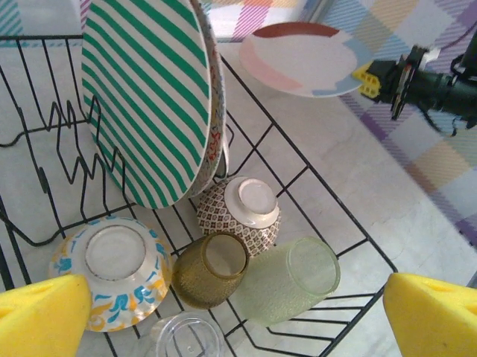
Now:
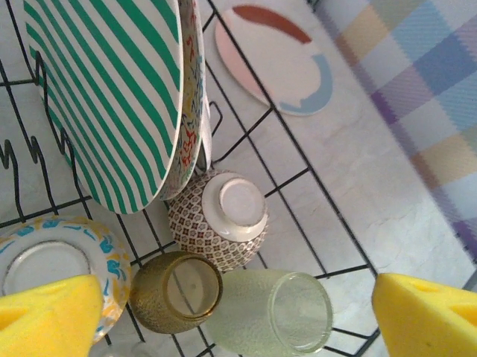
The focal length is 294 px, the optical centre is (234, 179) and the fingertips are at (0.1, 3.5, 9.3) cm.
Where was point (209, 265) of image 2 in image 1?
[236, 239]
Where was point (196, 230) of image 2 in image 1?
[222, 221]
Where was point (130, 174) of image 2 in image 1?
[170, 173]
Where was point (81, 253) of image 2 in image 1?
[137, 234]
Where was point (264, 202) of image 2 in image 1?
[275, 195]
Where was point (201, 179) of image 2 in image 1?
[222, 183]
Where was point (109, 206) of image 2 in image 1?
[152, 204]
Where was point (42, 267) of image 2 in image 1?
[110, 244]
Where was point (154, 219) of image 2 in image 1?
[186, 221]
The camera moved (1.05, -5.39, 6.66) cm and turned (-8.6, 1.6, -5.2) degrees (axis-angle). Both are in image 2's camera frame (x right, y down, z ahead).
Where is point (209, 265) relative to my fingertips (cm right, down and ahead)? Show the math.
Same point in image 1: (236, 239)
Lens distortion: small
With the camera's turn undone = (236, 239) rotated by (8.6, -1.6, 5.2) degrees = (224, 194)
Disparity in y = 194 - 265 = -71 px
Pixels from centre = 194 - 179 = 15 px
Depth = (focal length * move down - pixels from centre * move ahead) / disparity = (294 * (-5.39) - 15 * 6.66) / (-71) = (-1584.66 - 99.9) / (-71) = -1684.56 / (-71) = 23.7 cm
Right of the camera = (x - centre x) * depth / focal length = (209 - 234) * 23.7 / 294 = -2.0 cm
Down from the camera = (y - centre y) * depth / focal length = (265 - 179) * 23.7 / 294 = 6.9 cm
Offset = (right, down, depth) - fingertips = (-2.0, 6.9, 23.7) - (0.1, 3.5, 9.3) = (-2.1, 3.4, 14.4) cm
Between the fingers? no
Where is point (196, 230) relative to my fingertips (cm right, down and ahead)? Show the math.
Same point in image 1: (222, 221)
Lens distortion: small
With the camera's turn undone = (222, 221) rotated by (8.6, -1.6, 5.2) degrees = (212, 175)
Disparity in y = 175 - 230 = -55 px
Pixels from centre = 175 - 179 = -4 px
Depth = (focal length * move down - pixels from centre * move ahead) / disparity = (294 * (-5.39) - (-4) * 6.66) / (-55) = (-1584.66 - (-26.64)) / (-55) = -1558.02 / (-55) = 28.3 cm
Right of the camera = (x - centre x) * depth / focal length = (196 - 234) * 28.3 / 294 = -3.7 cm
Down from the camera = (y - centre y) * depth / focal length = (230 - 179) * 28.3 / 294 = 4.9 cm
Offset = (right, down, depth) - fingertips = (-3.7, 4.9, 28.3) - (0.1, 3.5, 9.3) = (-3.8, 1.4, 19.0) cm
Between the fingers? no
